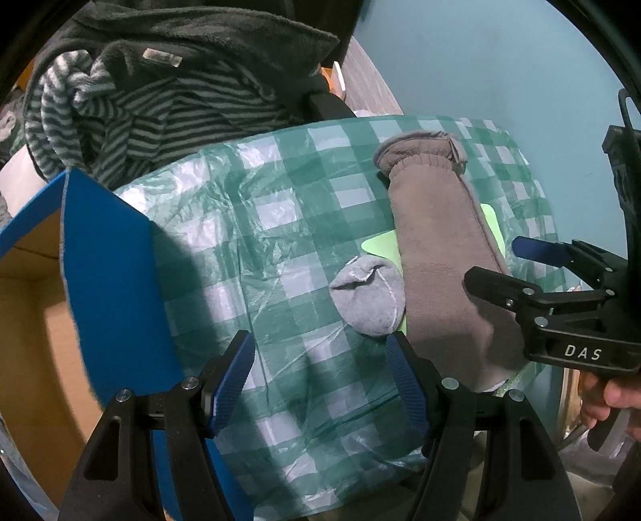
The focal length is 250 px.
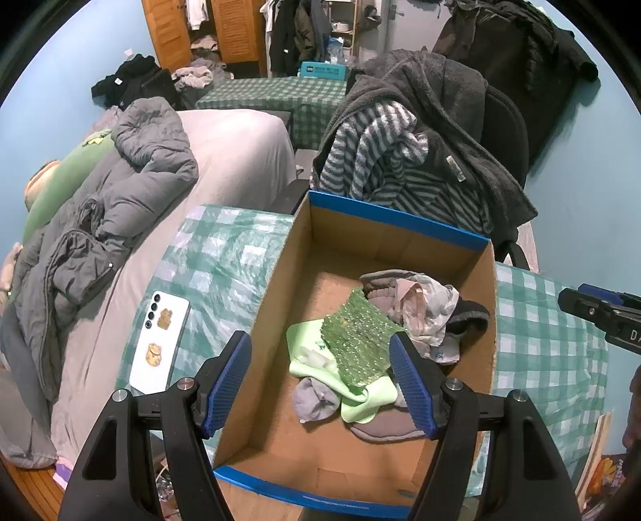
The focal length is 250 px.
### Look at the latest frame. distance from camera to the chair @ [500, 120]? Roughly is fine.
34cm

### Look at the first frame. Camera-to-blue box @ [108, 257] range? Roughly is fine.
11cm

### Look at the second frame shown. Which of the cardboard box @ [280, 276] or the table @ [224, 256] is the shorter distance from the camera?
the cardboard box

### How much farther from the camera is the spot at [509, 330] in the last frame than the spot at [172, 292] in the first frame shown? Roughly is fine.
12cm

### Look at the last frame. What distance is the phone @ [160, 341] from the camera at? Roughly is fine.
29cm

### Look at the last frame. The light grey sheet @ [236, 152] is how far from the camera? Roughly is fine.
84cm

